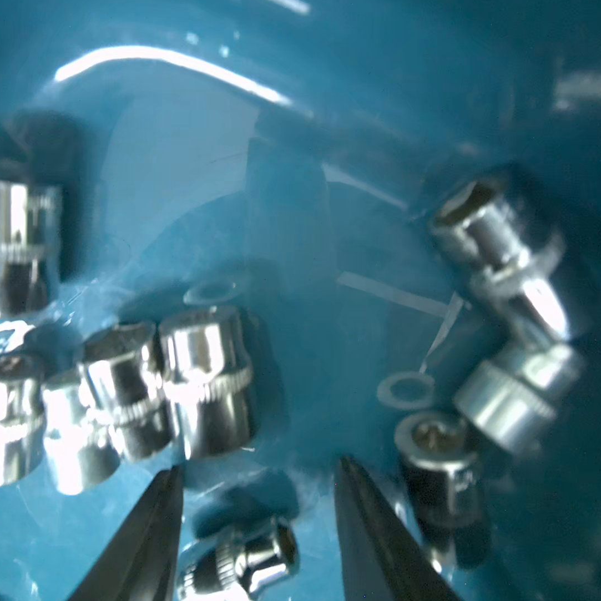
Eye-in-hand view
Q1. Would a move to the left bring the gripper in line with the larger socket at (3, 245)? Write 1 for yes and 0 for no.
A1. 1

Q2. Looking at the wrist camera feed, what's the up/down separation between the larger socket at (3, 245) and the gripper's pointing line, in millimeters?
A2. 61 mm up

Q3. the move, not forward, that aims the claw at the small chromed socket at (241, 561), in millimeters?
A3. 3 mm left, 9 mm down

